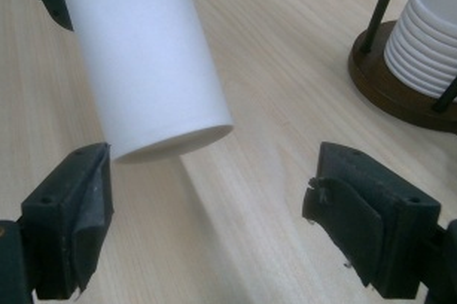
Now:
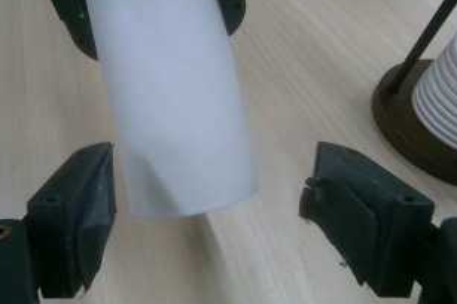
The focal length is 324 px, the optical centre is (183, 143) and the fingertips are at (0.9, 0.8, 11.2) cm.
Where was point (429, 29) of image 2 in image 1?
out of view
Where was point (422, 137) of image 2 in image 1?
[396, 89]
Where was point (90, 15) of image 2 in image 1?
out of view
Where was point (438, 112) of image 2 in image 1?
[408, 62]
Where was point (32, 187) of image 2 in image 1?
[30, 169]
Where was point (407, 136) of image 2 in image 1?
[383, 90]
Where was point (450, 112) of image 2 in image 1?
[418, 60]
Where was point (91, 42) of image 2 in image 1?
[65, 13]
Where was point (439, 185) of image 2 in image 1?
[418, 132]
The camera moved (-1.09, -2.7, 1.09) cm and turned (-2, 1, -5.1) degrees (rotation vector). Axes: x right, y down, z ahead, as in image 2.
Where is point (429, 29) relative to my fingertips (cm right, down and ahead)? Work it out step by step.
In image 1: out of view, so can't triangulate
Depth: about 18.3 cm
Right of the camera = (x - centre x) * depth / focal length = (429 - 183) * 18.3 / 324 = 13.9 cm
Down from the camera = (y - centre y) * depth / focal length = (29 - 143) * 18.3 / 324 = -6.4 cm
From the fingertips = (right, down, depth) - fingertips = (13.9, -6.4, 18.3) - (0.9, 0.8, 11.2) = (13.0, -7.2, 7.1) cm
Between the fingers? no
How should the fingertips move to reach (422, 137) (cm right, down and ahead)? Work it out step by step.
In image 1: (396, 89)
Lens distortion: small
Without the rotation = (396, 89) rotated by (2, -1, 5.1) degrees = (394, 97)
Parallax in y = 97 - 137 = -40 px
Pixels from centre = 97 - 143 = -46 px
Depth = (focal length * move down - pixels from centre * move ahead) / parallax = (324 * (-2.7) - (-46) * 1.09) / (-40) = (-874.8 - (-50.14)) / (-40) = -824.66 / (-40) = 20.6 cm
Right of the camera = (x - centre x) * depth / focal length = (422 - 183) * 20.6 / 324 = 15.2 cm
Down from the camera = (y - centre y) * depth / focal length = (137 - 143) * 20.6 / 324 = -0.4 cm
From the fingertips = (right, down, depth) - fingertips = (15.2, -0.4, 20.6) - (0.9, 0.8, 11.2) = (14.3, -1.2, 9.4) cm
Between the fingers? no
